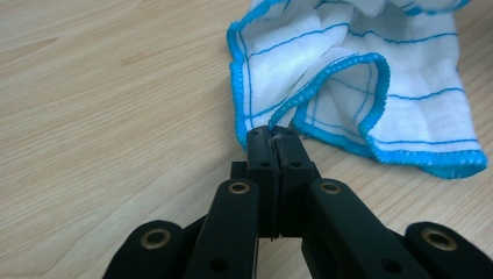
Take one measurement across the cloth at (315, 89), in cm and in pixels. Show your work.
Actual size ~ 12.1 cm
Endpoints: (233, 89), (463, 89)
Apparent size = 463 - 233 = 230 px
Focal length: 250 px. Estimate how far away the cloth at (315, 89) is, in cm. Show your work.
Depth = focal length * actual size / apparent size = 250 * 12.1 / 230 = 13.2 cm
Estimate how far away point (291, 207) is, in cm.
7.6
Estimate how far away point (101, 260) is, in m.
0.114
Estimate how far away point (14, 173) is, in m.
0.136
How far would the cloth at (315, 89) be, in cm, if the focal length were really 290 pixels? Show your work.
Depth = focal length * actual size / apparent size = 290 * 12.1 / 230 = 15.3 cm
